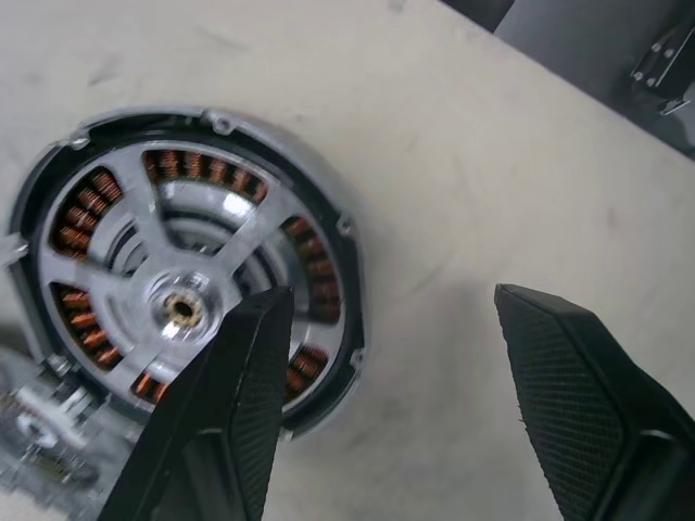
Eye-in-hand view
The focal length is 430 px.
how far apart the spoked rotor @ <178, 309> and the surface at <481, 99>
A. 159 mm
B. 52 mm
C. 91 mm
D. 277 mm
C. 91 mm
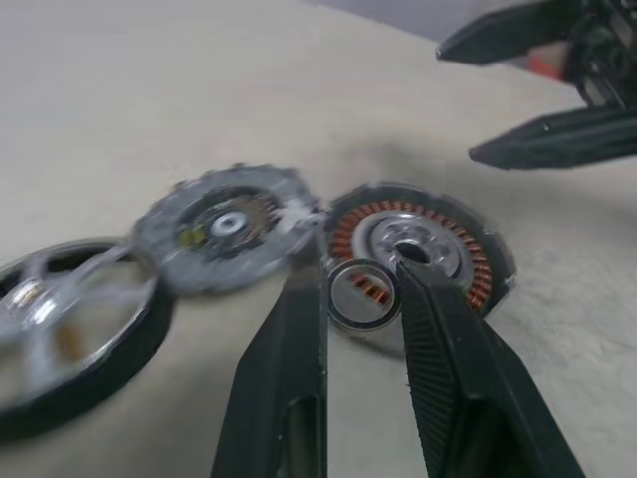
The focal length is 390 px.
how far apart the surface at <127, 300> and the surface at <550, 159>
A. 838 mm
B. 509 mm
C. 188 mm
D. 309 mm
C. 188 mm
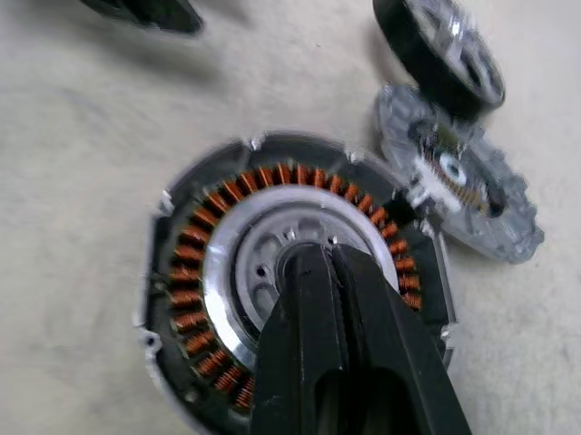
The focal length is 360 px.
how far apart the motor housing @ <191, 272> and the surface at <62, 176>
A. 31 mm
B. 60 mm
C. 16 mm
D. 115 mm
B. 60 mm
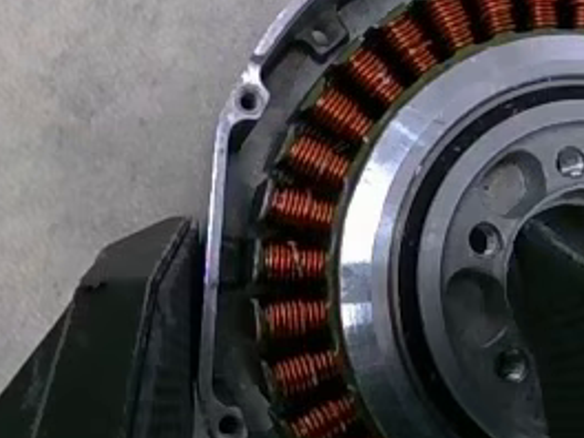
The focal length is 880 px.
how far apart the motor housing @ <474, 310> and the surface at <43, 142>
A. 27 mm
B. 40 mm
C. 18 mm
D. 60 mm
D. 60 mm
